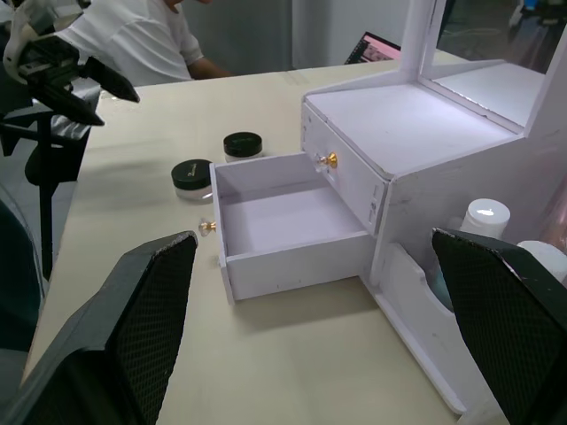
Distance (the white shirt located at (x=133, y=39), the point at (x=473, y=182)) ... 953 millimetres.
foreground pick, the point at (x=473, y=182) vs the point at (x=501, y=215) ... The point at (x=501, y=215).
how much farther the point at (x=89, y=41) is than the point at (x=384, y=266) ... 635 millimetres.
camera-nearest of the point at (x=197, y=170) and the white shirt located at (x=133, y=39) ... The point at (x=197, y=170).
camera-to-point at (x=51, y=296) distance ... 299 millimetres.
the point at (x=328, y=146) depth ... 300 millimetres.
